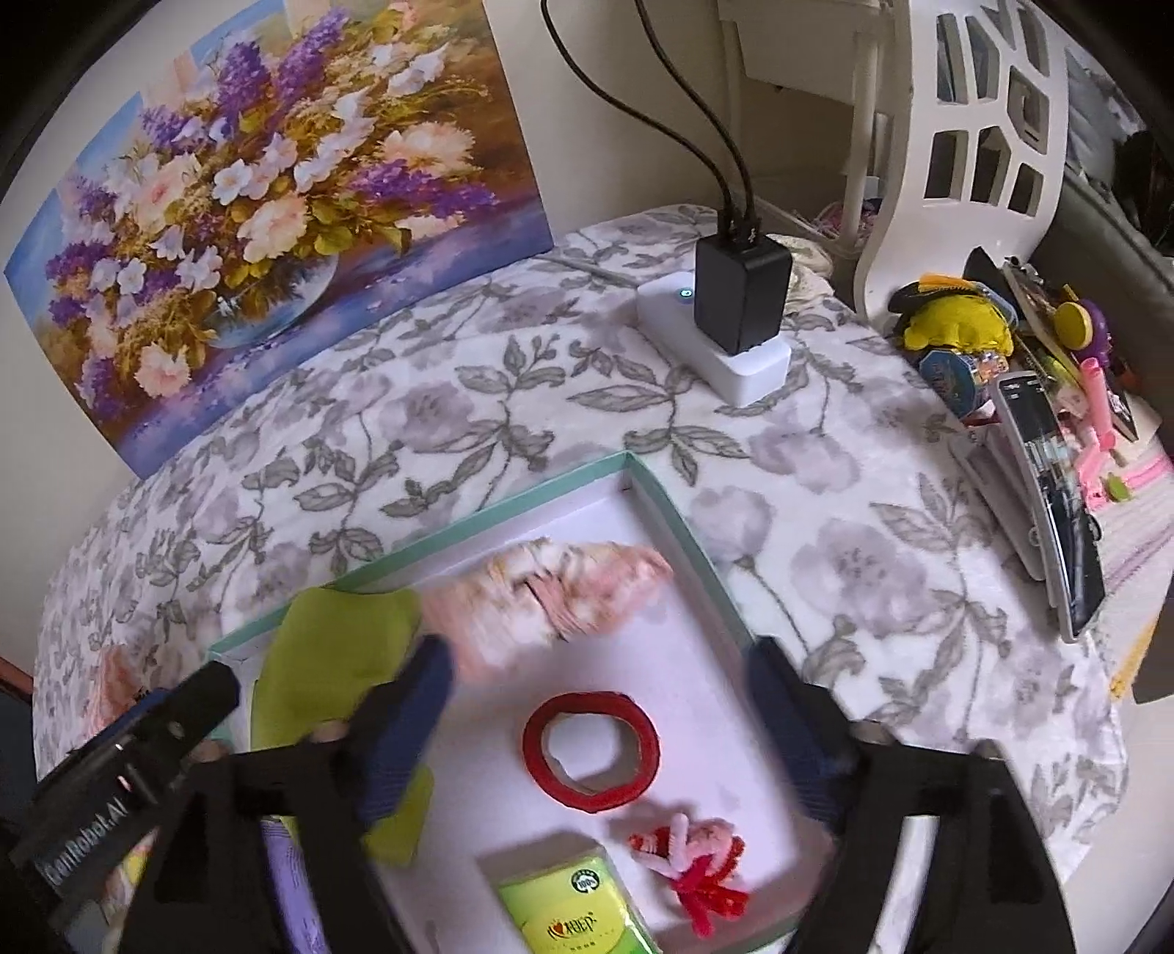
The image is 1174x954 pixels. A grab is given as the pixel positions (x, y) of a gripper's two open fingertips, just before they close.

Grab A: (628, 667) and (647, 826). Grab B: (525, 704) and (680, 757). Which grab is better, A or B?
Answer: B

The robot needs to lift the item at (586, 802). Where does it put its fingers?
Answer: [[518, 804], [670, 688]]

